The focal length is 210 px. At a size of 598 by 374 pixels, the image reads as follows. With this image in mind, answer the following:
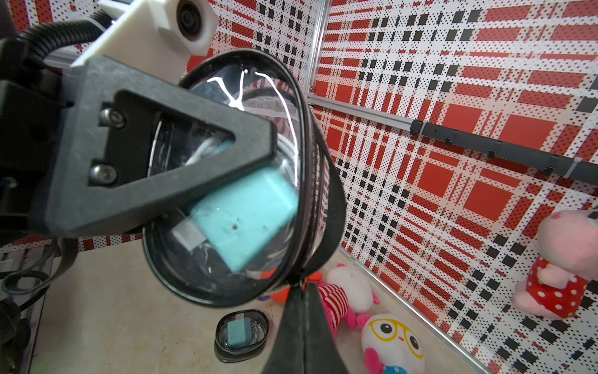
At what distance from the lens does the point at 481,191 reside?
0.49 m

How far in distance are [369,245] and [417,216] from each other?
20.1 centimetres

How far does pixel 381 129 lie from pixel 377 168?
0.12 m

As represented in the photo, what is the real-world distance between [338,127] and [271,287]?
733mm

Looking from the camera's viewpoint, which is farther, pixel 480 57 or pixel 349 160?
pixel 349 160

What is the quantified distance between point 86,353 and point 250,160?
1.730 ft

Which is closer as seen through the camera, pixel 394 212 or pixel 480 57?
pixel 480 57

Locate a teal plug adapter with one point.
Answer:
(245, 219)

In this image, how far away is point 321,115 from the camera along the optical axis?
2.669ft

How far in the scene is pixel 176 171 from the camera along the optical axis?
8.3 centimetres

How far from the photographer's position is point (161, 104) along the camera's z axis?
0.293 feet

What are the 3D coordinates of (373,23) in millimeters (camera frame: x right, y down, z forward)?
(216, -446, 623)

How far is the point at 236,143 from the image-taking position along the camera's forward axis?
0.09 meters

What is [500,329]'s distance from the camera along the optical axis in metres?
0.50

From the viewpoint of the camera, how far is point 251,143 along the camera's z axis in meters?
0.08

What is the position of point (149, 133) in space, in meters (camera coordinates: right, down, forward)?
(-0.070, -0.022, 0.096)

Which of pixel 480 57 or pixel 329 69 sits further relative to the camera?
pixel 329 69

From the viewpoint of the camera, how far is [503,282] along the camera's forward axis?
0.48 meters
